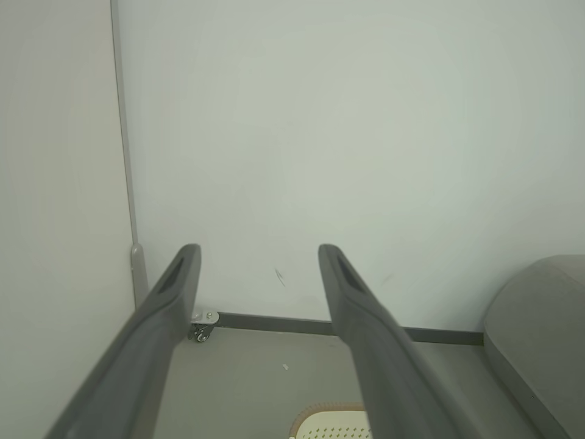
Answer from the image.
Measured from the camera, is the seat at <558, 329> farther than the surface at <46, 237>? Yep.
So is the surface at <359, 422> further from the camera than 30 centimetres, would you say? Yep.
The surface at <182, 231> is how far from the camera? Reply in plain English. Around 63.8 centimetres.
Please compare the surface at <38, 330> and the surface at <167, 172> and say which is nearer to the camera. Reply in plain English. the surface at <38, 330>
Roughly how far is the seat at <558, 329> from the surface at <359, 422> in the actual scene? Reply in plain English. Roughly 41.2 centimetres in a straight line.
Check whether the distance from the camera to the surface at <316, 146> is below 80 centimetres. Yep.
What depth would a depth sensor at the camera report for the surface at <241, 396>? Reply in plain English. Around 59.8 centimetres.
